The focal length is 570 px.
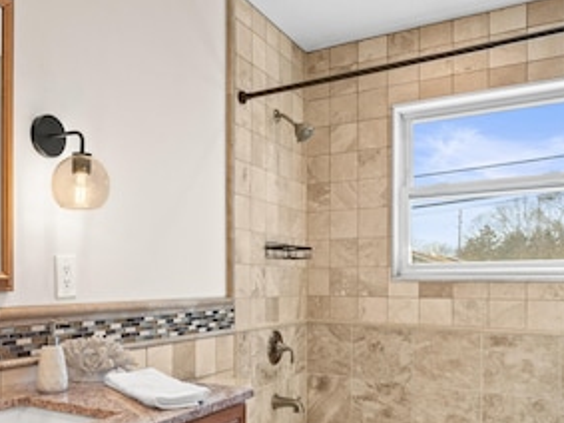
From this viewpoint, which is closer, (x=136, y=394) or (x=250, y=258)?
(x=136, y=394)

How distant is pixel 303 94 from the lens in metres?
3.41

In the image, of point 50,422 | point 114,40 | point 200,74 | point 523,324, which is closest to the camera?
point 50,422

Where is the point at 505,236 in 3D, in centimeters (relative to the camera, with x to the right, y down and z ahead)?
(108, 15, 307)

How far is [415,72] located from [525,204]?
0.87 m

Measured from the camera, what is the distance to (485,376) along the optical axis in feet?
9.57

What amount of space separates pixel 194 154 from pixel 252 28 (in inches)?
34.8

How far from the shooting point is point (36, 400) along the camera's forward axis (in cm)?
130

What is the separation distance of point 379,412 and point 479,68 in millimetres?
1813

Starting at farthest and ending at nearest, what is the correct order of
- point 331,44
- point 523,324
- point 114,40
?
point 331,44
point 523,324
point 114,40

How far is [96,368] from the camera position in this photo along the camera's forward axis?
5.03ft

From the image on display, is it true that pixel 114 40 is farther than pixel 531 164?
No

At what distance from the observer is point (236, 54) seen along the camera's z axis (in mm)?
2742

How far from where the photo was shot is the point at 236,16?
2746 mm

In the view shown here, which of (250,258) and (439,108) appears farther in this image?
(439,108)

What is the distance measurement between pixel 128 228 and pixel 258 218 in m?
1.00

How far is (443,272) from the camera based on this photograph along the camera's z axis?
3.09 m

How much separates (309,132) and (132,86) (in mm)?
1251

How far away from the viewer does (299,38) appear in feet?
10.9

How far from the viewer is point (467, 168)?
10.5 ft

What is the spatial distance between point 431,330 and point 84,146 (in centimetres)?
206

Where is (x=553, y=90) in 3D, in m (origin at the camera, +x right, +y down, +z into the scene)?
(1.25, -0.54, 3.06)

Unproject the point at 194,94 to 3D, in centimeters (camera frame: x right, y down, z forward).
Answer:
(-38, -47, 239)
